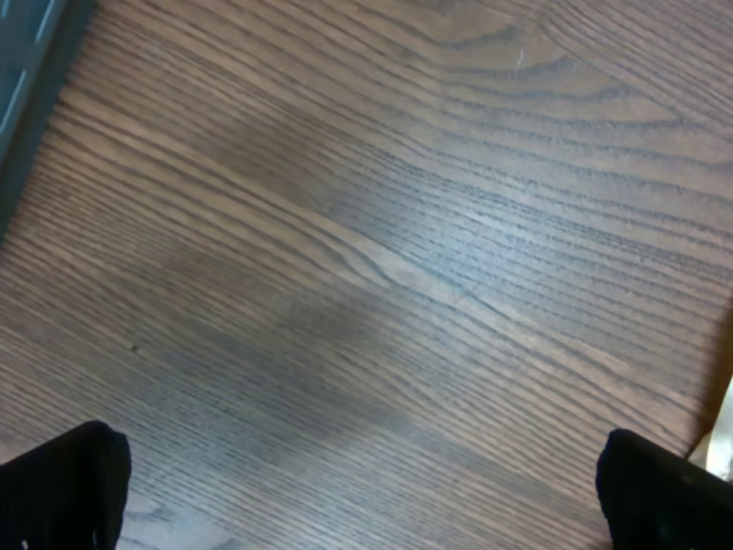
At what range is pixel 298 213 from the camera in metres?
0.236

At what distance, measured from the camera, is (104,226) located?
23.1cm

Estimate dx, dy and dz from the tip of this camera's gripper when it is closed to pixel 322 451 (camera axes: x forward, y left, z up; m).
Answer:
(0.148, 0.019, -0.053)

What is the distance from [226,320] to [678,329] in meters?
0.225

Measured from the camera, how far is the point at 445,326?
0.243 meters

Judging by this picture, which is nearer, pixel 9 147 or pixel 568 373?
pixel 9 147

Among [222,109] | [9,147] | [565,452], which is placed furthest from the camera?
[565,452]

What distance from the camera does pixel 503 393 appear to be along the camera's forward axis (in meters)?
0.247

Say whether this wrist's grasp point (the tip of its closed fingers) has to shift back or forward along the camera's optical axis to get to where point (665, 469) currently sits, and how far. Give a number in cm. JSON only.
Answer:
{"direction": "back", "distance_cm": 1.8}

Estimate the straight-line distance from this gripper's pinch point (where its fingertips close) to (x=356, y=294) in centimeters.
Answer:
14.7

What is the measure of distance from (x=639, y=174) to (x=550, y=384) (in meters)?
0.112

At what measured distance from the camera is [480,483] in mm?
249

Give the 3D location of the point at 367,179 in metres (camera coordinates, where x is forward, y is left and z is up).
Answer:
(0.237, 0.000, 0.045)

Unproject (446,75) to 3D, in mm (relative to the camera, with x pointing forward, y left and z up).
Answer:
(236, -38, 95)

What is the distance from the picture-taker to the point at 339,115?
234 mm

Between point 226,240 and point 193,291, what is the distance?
0.029m

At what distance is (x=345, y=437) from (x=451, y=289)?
8.9 centimetres

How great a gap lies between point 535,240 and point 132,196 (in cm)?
19.4

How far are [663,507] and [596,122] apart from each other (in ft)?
0.685

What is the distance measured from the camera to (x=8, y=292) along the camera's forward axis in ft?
0.754

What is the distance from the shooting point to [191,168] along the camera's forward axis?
0.760 feet

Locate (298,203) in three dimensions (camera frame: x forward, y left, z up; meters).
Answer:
(0.236, 0.032, 0.034)

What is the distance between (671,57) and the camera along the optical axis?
0.242 metres

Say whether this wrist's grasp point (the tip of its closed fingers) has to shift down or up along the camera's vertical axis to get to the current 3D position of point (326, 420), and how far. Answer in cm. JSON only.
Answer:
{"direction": "down", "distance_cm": 3.8}

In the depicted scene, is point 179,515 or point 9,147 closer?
point 9,147

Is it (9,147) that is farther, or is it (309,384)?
(309,384)

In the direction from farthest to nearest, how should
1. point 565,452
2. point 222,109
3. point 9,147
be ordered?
point 565,452 > point 222,109 > point 9,147
